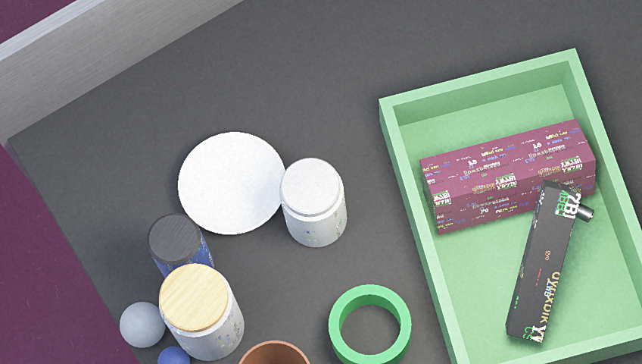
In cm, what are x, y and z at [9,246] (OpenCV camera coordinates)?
(-57.2, 11.9, 243.1)

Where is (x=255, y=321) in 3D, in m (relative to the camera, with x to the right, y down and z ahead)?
(-0.083, 0.175, 1.668)

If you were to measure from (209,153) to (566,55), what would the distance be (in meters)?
0.48

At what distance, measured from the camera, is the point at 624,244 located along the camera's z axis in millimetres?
1645

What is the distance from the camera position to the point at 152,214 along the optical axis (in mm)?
1726

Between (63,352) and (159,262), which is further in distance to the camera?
(63,352)

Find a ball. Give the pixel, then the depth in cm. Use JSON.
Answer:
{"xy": [142, 324], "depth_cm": 161.7}

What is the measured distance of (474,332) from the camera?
5.389 feet

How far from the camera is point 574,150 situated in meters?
1.63

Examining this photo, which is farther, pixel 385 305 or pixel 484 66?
pixel 484 66

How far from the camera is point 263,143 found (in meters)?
1.72

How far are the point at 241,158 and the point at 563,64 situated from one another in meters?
0.43

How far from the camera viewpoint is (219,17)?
1.82 m

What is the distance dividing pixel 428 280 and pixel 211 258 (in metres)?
0.28

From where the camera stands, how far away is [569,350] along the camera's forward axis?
1.55 metres

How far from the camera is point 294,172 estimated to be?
5.242ft

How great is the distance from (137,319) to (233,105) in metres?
0.33

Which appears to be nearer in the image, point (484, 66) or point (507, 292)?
point (507, 292)
